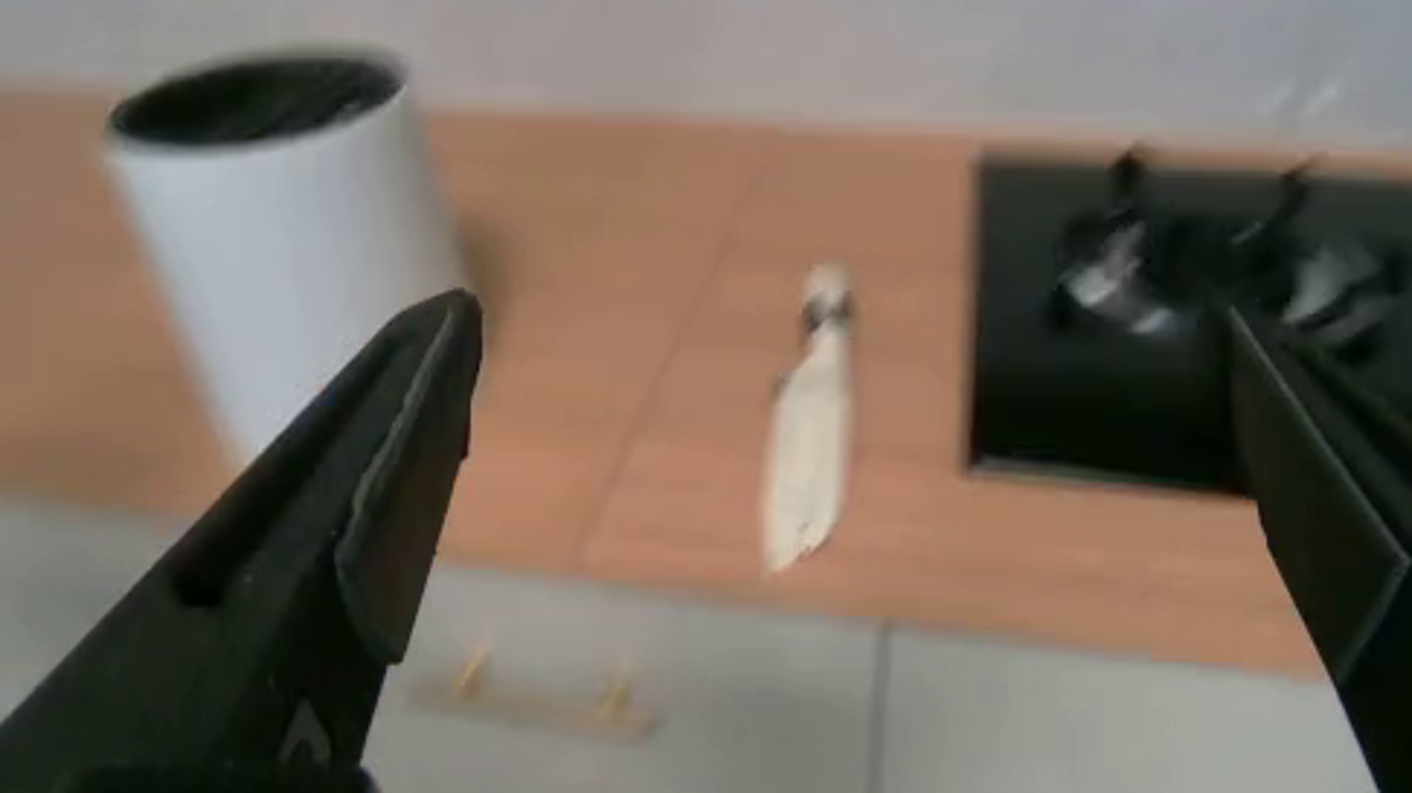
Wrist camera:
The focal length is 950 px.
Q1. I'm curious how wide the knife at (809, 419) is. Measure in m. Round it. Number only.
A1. 0.04

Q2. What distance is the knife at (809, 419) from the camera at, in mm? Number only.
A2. 508

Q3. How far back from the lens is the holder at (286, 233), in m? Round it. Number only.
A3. 0.45

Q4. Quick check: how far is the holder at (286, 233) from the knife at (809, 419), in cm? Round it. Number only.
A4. 27

